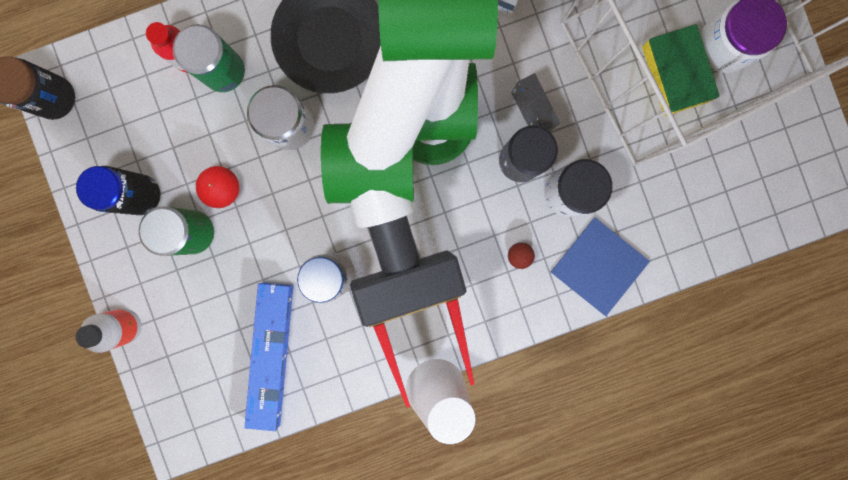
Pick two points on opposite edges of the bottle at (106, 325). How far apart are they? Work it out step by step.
Physical size ≈ 5.0 cm
Edge pixels: (104, 313), (112, 348)
Size in the image = sqrt((112 - 104)^2 + (348 - 313)^2) = 36 px
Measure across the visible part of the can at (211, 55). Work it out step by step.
Physical size ≈ 6.2 cm
Edge pixels: (192, 75), (225, 42)
Size in the image = sqrt((225 - 192)^2 + (75 - 42)^2) = 47 px
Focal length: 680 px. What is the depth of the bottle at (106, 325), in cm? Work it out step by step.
Distance = focal length * physical size / size in the image = 680 * 5.0 / 36 = 94.4 cm
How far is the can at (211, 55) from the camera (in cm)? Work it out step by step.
Distance = focal length * physical size / size in the image = 680 * 6.2 / 47 = 89.7 cm
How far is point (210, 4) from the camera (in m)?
1.023
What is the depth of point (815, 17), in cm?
182.8
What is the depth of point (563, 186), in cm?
91.3
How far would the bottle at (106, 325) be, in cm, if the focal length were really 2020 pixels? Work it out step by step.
Distance = focal length * physical size / size in the image = 2020 * 5.0 / 36 = 280.6 cm
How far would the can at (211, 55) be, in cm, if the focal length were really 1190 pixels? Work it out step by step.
Distance = focal length * physical size / size in the image = 1190 * 6.2 / 47 = 157.0 cm
